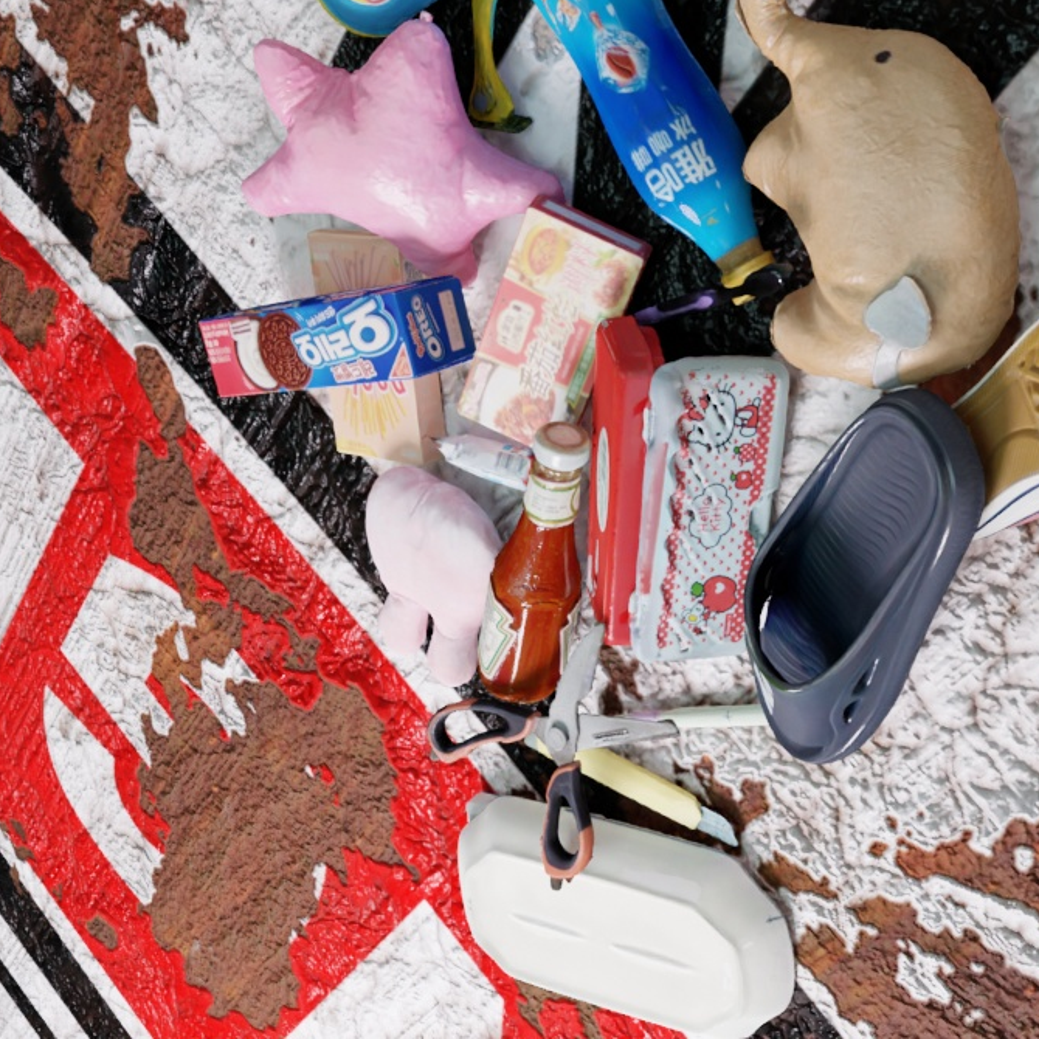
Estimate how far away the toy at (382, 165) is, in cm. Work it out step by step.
Endpoints: (242, 185), (561, 185)
True size: about 18.9 cm
Apparent size = 561 - 242 = 319 px
Focal length: about 1420 px
Distance = focal length * true size / apparent size = 1420 * 18.9 / 319 = 84.1 cm
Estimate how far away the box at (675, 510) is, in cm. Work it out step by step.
Endpoints: (695, 357), (669, 661)
True size: about 18.3 cm
Apparent size = sqrt((695 - 669)^2 + (661 - 357)^2) = 305 px
Distance = focal length * true size / apparent size = 1420 * 18.3 / 305 = 85.2 cm
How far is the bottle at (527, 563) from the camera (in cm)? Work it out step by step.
Endpoints: (566, 421), (513, 703)
True size: about 18.3 cm
Apparent size = sqrt((566 - 513)^2 + (703 - 421)^2) = 287 px
Distance = focal length * true size / apparent size = 1420 * 18.3 / 287 = 90.5 cm
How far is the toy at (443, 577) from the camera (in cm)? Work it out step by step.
Endpoints: (436, 477), (437, 683)
True size: about 14.3 cm
Apparent size = sqrt((437 - 436)^2 + (683 - 477)^2) = 206 px
Distance = focal length * true size / apparent size = 1420 * 14.3 / 206 = 98.6 cm
